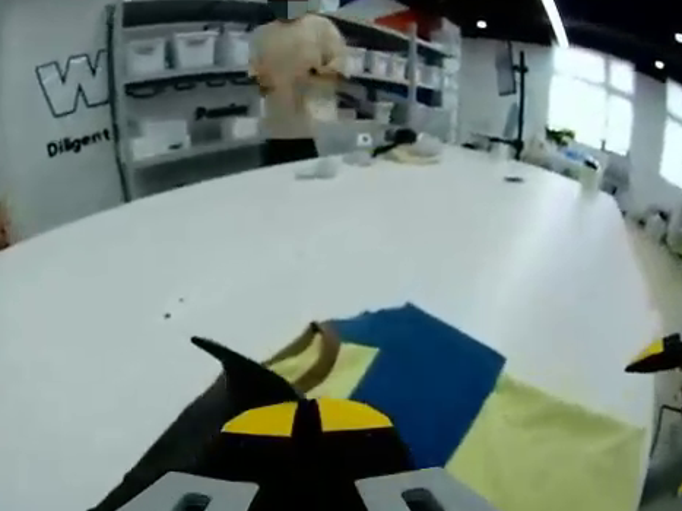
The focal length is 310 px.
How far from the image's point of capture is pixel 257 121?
2.172 metres

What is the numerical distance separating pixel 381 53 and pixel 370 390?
3.380m

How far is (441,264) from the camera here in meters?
0.495

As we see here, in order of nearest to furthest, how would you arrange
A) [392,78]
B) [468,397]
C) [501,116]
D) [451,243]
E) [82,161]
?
1. [468,397]
2. [451,243]
3. [82,161]
4. [392,78]
5. [501,116]

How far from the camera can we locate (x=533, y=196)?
927 mm

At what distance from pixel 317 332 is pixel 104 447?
25.9cm

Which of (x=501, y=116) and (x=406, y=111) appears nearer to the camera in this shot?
(x=406, y=111)

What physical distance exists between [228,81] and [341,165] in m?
1.978

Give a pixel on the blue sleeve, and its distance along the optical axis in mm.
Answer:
[411, 370], 292 mm

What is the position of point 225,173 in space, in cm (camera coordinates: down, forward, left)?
(-73.3, 253.0, 100.0)

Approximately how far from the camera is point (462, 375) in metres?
0.282

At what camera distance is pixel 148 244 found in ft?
1.711

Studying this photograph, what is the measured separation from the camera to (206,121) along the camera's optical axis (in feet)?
7.566

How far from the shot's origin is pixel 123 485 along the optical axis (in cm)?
14.9

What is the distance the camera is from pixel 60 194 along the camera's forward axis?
1.561m

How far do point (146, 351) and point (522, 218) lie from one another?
0.846 meters

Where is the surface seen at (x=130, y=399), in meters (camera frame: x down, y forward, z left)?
(0.145, 0.231, 0.204)

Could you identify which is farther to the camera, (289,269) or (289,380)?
(289,269)
